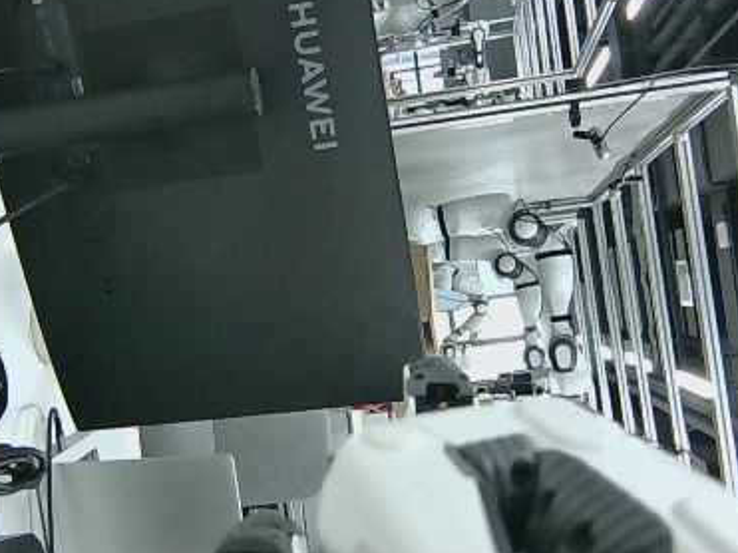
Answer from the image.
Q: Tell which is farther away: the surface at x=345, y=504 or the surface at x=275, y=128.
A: surface at x=275, y=128
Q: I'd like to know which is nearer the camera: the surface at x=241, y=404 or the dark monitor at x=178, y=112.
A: dark monitor at x=178, y=112
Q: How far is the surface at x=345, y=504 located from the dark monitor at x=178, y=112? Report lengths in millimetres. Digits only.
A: 549
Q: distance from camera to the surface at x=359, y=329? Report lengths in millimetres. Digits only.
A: 706
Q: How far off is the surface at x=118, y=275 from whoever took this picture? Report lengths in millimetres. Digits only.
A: 727
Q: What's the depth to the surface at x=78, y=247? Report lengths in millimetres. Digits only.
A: 727
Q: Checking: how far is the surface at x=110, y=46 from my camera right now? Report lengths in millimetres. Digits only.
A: 682
